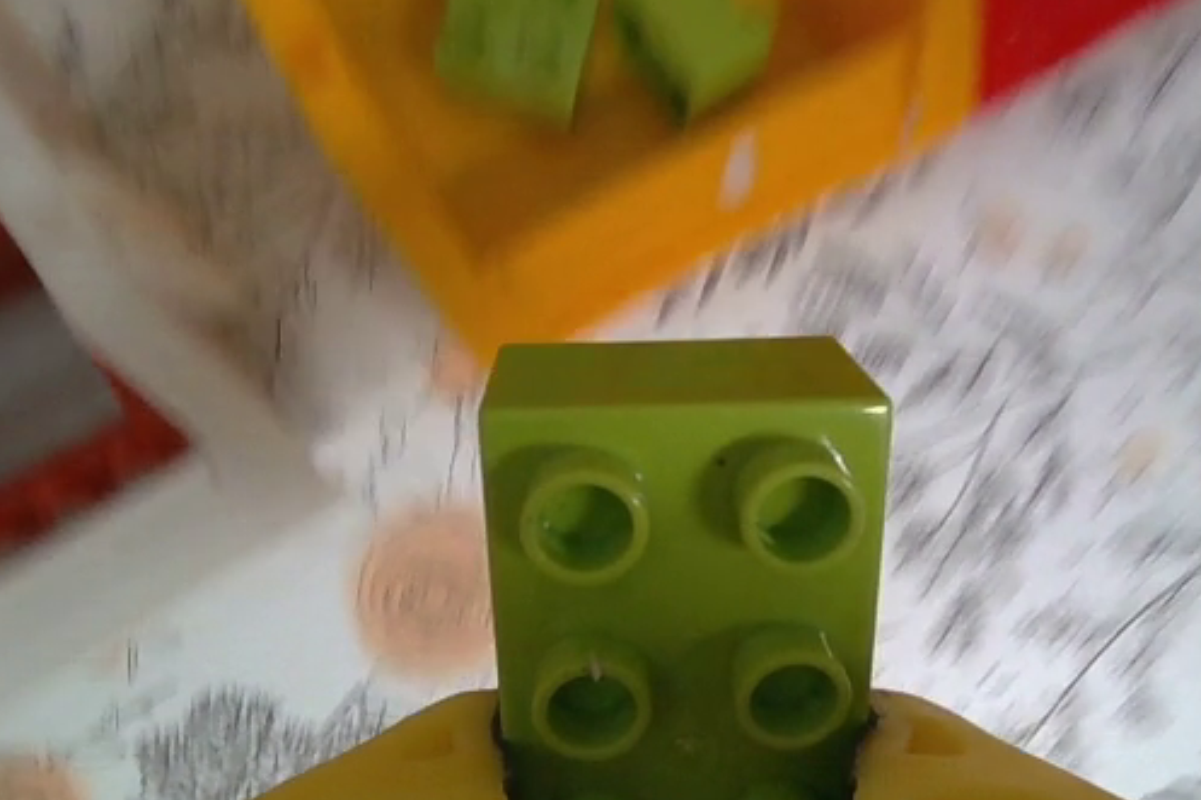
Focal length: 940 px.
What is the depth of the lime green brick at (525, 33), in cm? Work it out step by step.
Real span ≈ 3.1 cm
Opposite edges: (446, 17), (588, 46)
Span in the image = √((588 − 446)² + (46 − 17)²) = 145 px
Depth = focal length × real span / span in the image = 940 × 3.1 / 145 = 20.1 cm
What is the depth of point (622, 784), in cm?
8.0
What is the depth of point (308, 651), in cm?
21.6
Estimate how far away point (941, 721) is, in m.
0.083
